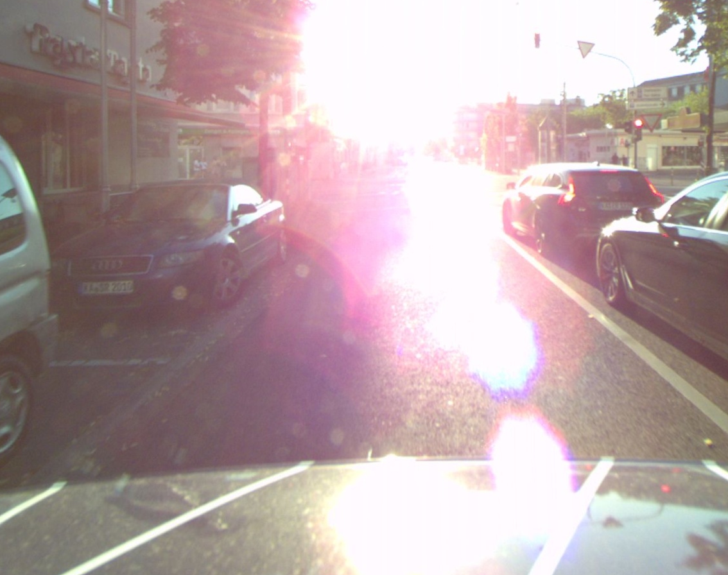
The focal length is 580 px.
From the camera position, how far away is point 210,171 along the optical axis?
38.9 metres

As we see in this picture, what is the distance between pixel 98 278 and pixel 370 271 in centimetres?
418

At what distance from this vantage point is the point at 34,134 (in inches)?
406

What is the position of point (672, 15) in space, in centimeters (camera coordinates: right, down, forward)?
(920, -798, 1554)

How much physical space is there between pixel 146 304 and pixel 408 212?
1261cm

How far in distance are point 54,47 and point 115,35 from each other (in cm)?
250

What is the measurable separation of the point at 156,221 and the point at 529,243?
673 cm

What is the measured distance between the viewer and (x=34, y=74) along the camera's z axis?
1018 centimetres

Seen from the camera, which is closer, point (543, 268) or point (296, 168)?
point (543, 268)

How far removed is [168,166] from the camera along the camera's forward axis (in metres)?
15.8

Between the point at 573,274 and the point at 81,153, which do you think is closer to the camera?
the point at 573,274

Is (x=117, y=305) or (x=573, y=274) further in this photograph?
(x=573, y=274)

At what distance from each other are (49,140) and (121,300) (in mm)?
7473

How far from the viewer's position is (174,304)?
5771mm

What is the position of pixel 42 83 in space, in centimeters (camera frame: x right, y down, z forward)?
(-544, -347, 987)

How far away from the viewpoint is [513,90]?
55.9 meters

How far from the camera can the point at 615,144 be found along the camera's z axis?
170 ft

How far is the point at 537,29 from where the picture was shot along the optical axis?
1985cm

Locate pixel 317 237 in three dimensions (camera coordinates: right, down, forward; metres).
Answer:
(-0.88, -1.01, 11.51)

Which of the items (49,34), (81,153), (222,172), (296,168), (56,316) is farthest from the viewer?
(222,172)

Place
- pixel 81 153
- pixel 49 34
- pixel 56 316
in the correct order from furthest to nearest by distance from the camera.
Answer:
1. pixel 81 153
2. pixel 49 34
3. pixel 56 316

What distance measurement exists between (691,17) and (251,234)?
15140 millimetres

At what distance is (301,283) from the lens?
27.6 feet
